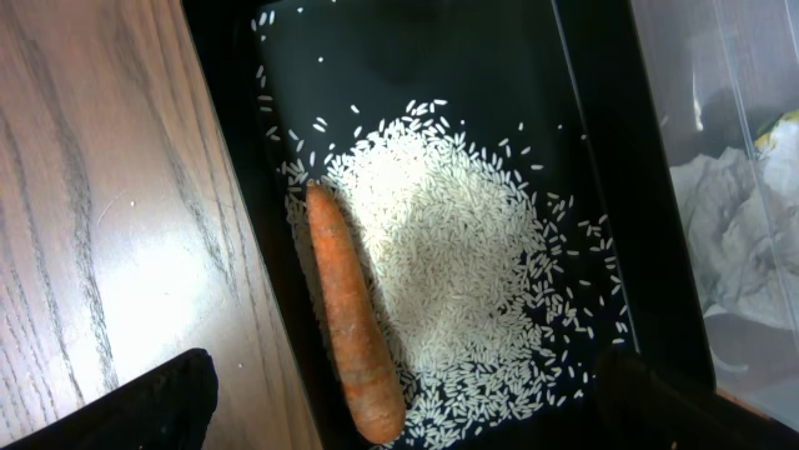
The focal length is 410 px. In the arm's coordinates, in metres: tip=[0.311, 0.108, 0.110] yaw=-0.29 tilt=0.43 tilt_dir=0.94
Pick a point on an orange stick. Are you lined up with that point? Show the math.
Orange stick: pixel (356, 330)
Spot straight below the gripper: (368, 285)
Gap right in the image ≈ -0.007 m
Gap up in the image ≈ -0.020 m
Image right, in the arm's axes = (cos(yaw), sin(yaw)) = (cos(-0.29), sin(-0.29)) = (0.958, -0.286)
Image up, in the arm's axes = (-sin(yaw), cos(yaw)) = (0.286, 0.958)
Move = gap right · image right + gap up · image up = -0.007 · (0.958, -0.286) + (-0.020) · (0.286, 0.958) = (-0.012, -0.017) m
New position = tip + move = (0.311, 0.108) + (-0.012, -0.017) = (0.299, 0.091) m
Distance to move = √((-0.012)² + (-0.017)²) = 0.021 m
Lined up (within 0.02 m)? 0.021 ≥ 0.02, so no
